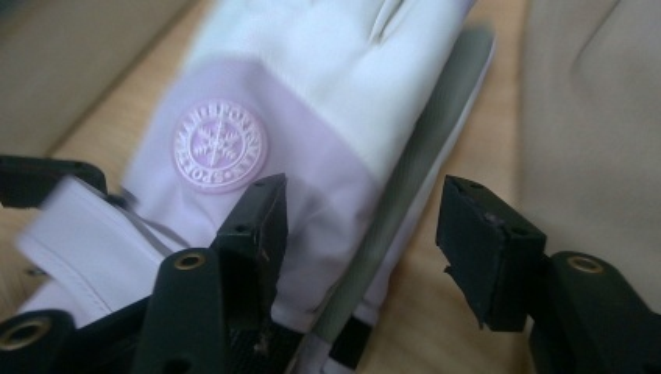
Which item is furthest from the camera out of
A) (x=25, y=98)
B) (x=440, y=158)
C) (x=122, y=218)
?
(x=25, y=98)

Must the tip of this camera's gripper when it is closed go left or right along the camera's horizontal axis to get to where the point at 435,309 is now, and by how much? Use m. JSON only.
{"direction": "right", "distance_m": 0.031}

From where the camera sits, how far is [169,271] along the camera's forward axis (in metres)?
0.063

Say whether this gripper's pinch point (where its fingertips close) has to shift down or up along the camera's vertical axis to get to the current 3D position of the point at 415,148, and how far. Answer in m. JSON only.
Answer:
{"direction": "up", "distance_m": 0.024}

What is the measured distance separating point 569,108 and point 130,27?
299 millimetres

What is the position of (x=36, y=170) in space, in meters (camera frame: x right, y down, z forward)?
(-0.120, -0.007, 0.138)

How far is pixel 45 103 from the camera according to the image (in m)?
0.239

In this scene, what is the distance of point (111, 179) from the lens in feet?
0.725

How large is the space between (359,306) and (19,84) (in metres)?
0.261

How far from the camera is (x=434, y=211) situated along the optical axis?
0.475 ft

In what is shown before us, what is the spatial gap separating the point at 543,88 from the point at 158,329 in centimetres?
17.4

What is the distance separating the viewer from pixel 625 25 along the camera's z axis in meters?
0.141

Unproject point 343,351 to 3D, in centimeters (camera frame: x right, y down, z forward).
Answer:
(0.5, 6.1, 12.6)

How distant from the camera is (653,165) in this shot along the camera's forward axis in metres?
0.126

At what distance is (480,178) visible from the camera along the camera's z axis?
0.144 metres

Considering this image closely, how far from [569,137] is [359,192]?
98 mm

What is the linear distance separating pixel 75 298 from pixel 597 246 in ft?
0.533

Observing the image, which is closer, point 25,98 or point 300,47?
point 300,47

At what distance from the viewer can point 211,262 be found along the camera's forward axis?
6.5 centimetres

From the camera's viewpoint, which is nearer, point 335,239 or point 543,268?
point 543,268

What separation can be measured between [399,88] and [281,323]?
8.5 cm

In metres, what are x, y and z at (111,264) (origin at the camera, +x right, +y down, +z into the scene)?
(-0.055, 0.020, 0.085)

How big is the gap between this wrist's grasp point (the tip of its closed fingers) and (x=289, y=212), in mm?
22

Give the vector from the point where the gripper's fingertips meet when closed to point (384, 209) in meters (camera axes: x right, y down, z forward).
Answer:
(0.015, 0.003, 0.035)

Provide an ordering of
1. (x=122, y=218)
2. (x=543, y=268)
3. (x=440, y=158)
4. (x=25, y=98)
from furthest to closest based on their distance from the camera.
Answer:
(x=25, y=98)
(x=440, y=158)
(x=122, y=218)
(x=543, y=268)

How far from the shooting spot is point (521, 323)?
0.074m

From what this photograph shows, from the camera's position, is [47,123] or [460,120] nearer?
[460,120]
